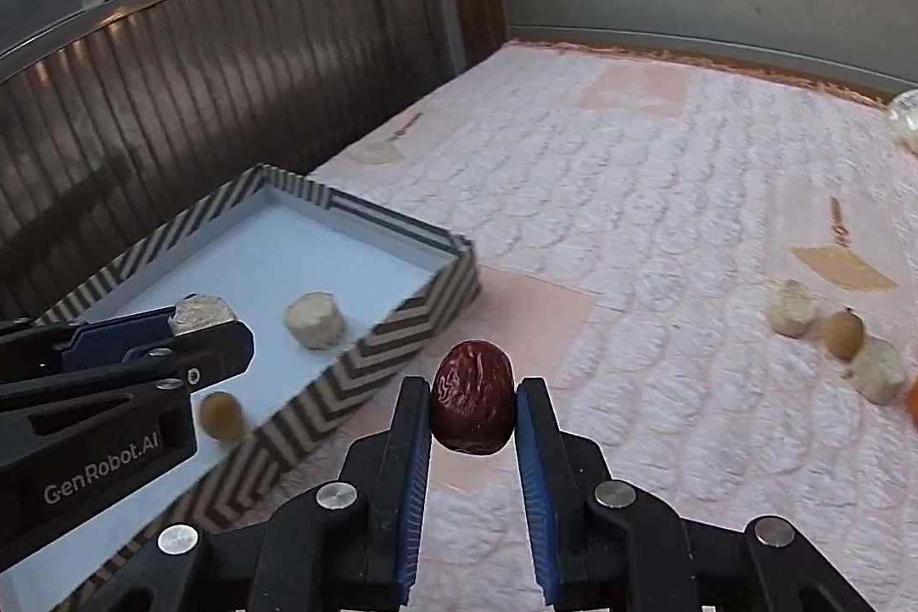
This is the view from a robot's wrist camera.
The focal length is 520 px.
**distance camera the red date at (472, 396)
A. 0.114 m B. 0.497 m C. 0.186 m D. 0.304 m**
A. 0.114 m

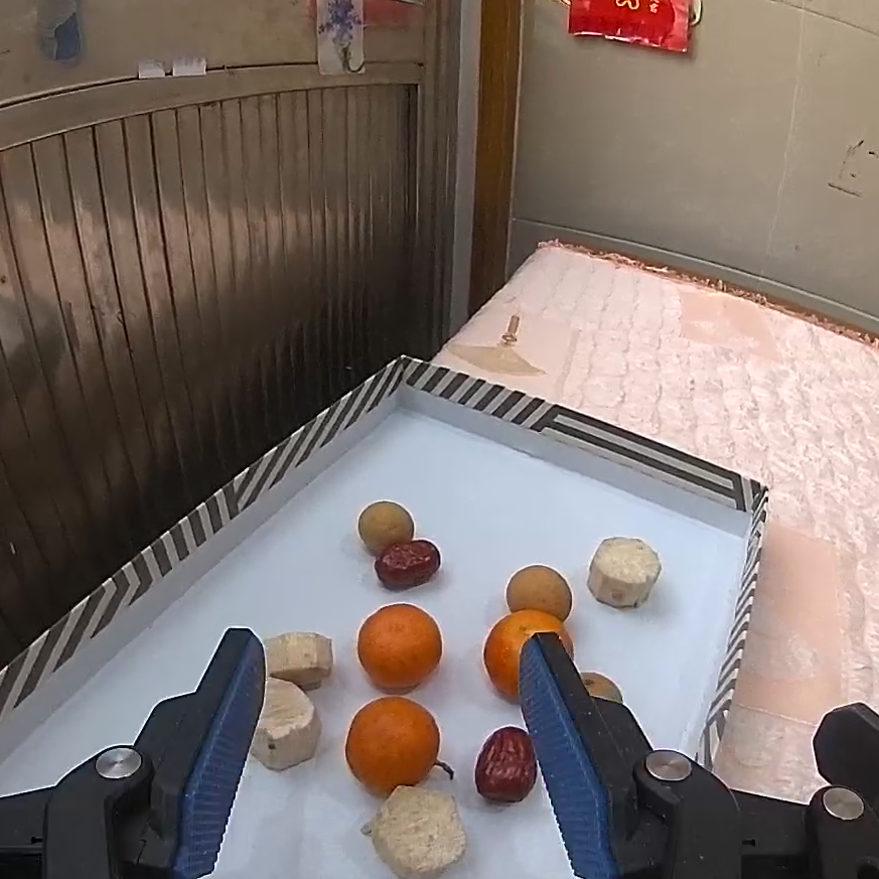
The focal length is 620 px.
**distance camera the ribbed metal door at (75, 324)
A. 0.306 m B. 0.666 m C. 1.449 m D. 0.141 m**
A. 0.306 m

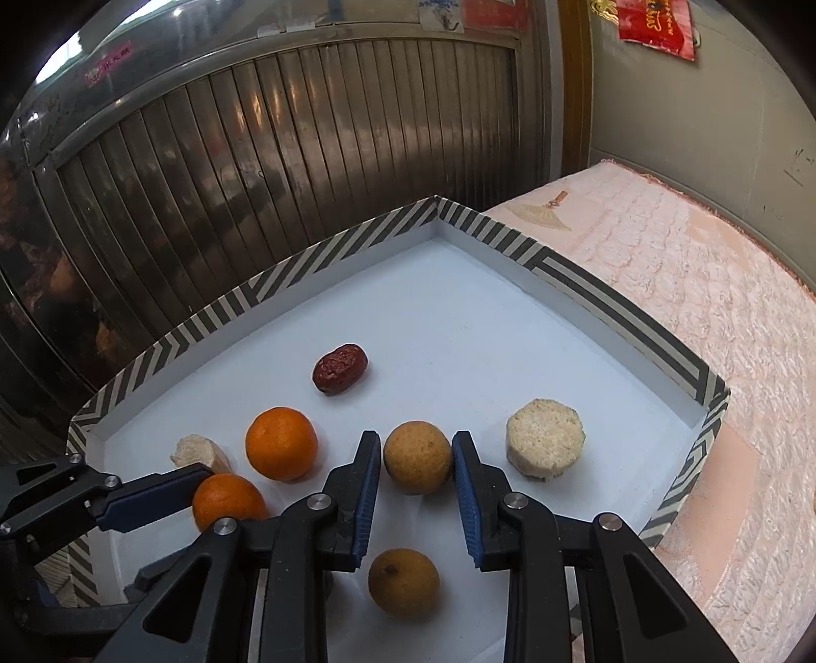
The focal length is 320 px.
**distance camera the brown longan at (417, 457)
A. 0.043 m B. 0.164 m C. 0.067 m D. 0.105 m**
D. 0.105 m

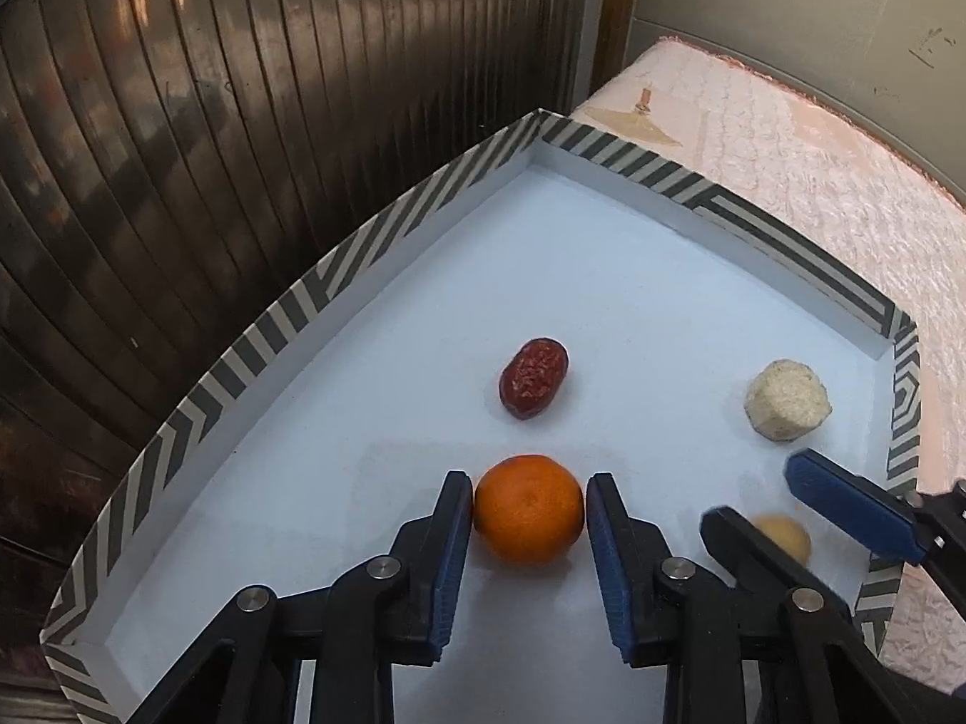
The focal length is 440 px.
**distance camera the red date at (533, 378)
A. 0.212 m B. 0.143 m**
B. 0.143 m

